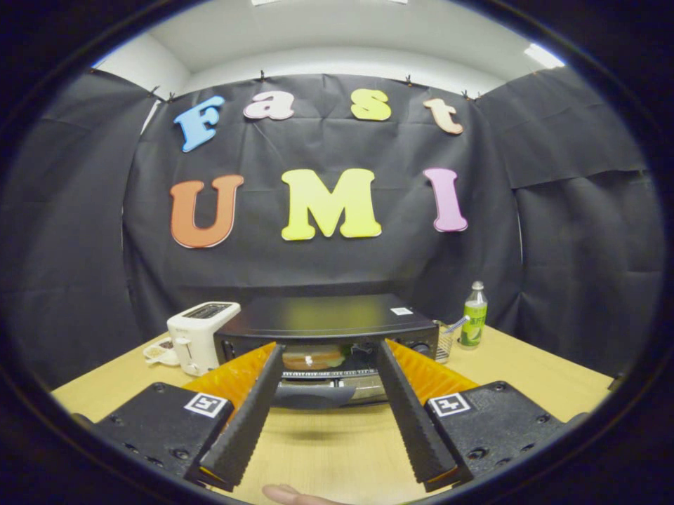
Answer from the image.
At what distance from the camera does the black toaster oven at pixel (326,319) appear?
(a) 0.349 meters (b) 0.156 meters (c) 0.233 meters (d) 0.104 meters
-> (a) 0.349 meters
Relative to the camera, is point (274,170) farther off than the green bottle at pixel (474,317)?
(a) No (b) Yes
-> (b) Yes
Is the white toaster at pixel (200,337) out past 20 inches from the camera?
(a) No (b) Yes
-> (a) No
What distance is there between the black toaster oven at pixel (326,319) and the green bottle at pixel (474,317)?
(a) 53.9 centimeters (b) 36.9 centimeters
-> (b) 36.9 centimeters
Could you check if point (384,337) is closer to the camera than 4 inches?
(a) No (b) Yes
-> (a) No
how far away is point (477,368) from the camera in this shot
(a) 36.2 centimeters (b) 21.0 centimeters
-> (a) 36.2 centimeters
